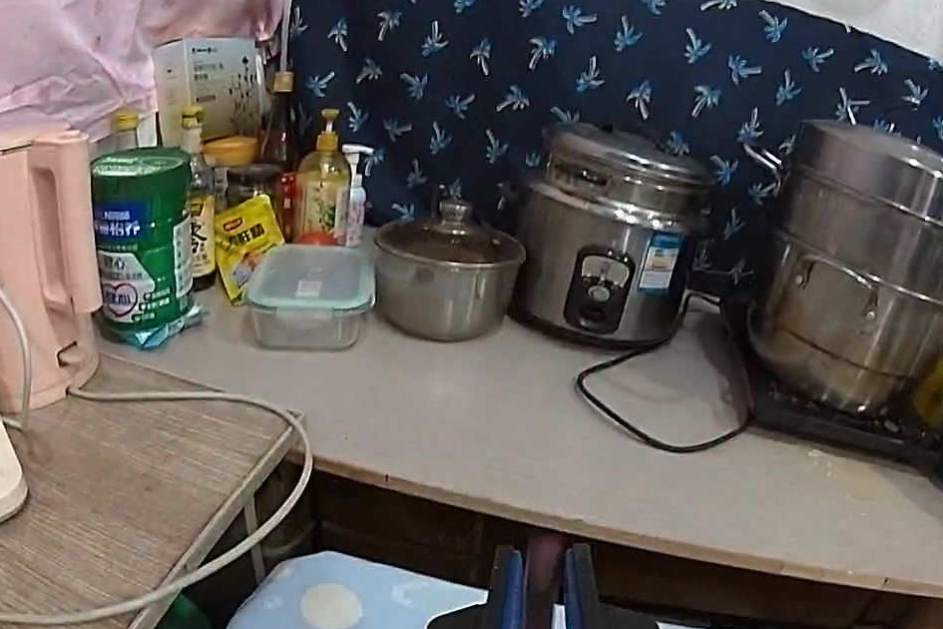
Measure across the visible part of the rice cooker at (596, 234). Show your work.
Actual size ≈ 22.5 cm
Opposite edges: (521, 216), (693, 258)
Apparent size = √((693 - 521)² + (258 - 216)²) = 177 px
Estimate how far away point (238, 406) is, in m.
0.503
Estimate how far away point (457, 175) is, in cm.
101.0
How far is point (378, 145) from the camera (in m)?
1.005
